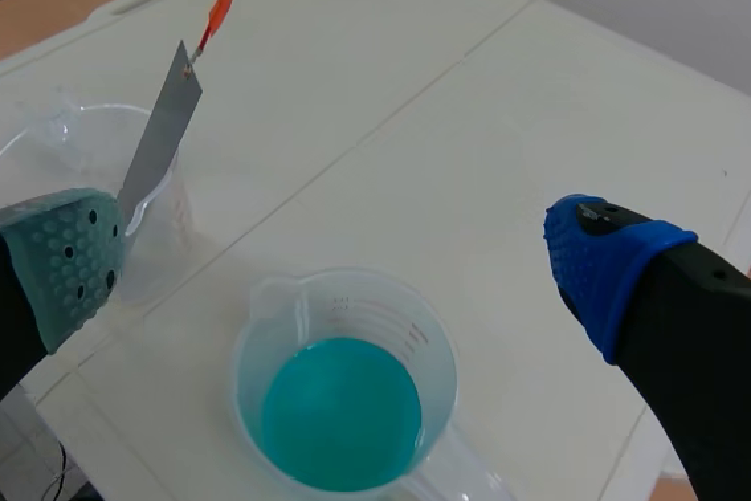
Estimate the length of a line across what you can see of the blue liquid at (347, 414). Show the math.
Actual span ≈ 8.2 cm
Opposite edges: (262, 411), (420, 417)
Apparent span = √((420 - 262)² + (417 - 411)²) = 158 px
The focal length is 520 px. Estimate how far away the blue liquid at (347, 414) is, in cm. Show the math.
Depth = focal length · actual span / apparent span = 520 · 8.2 / 158 = 27.0 cm
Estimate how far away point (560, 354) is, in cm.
32.0
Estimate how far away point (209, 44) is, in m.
0.455
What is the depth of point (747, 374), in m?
0.066
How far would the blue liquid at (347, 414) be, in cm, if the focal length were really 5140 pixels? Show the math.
Depth = focal length · actual span / apparent span = 5140 · 8.2 / 158 = 266.8 cm
